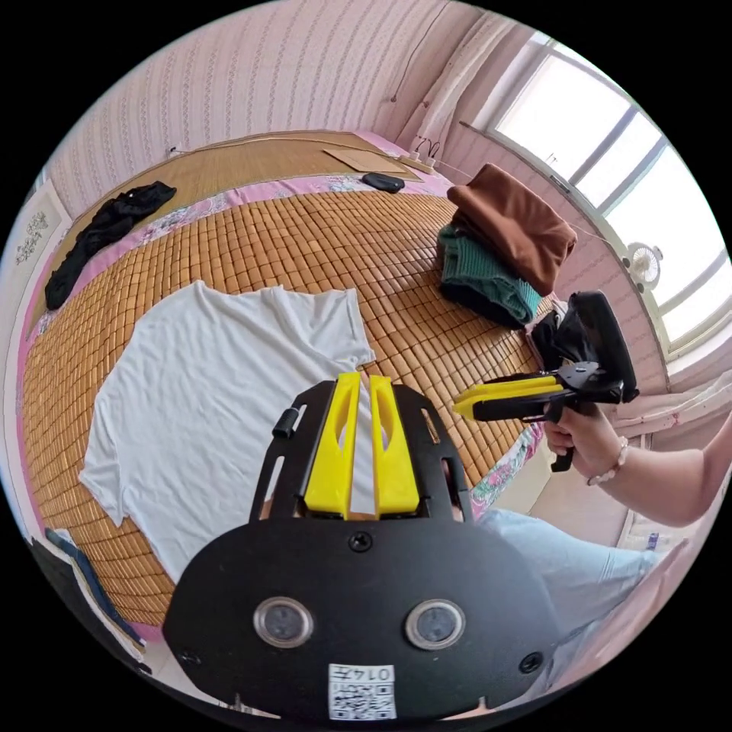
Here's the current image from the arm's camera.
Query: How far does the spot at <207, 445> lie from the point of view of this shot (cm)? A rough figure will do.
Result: 27
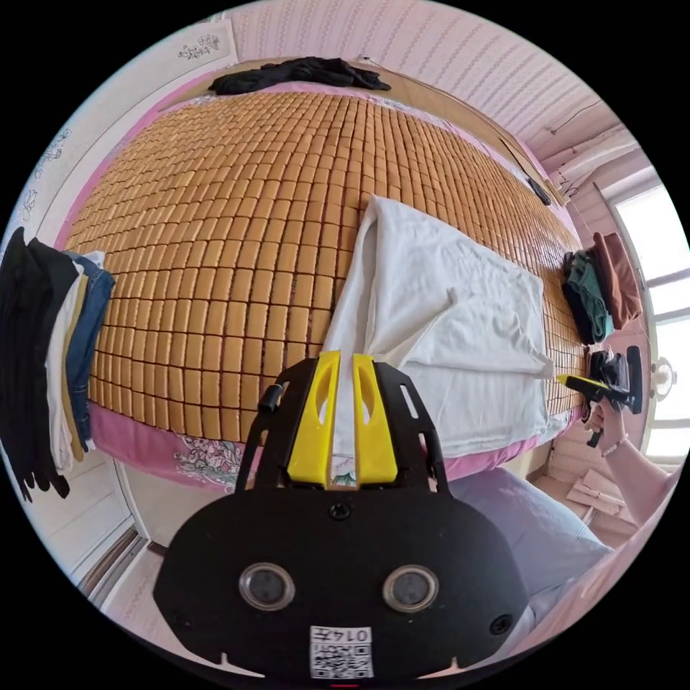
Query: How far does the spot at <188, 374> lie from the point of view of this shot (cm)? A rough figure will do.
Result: 21
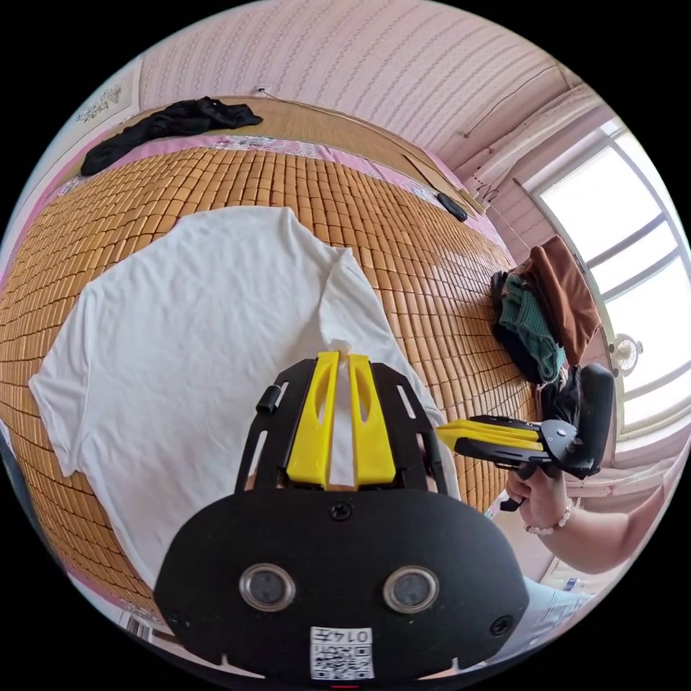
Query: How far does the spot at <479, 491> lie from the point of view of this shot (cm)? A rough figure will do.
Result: 29
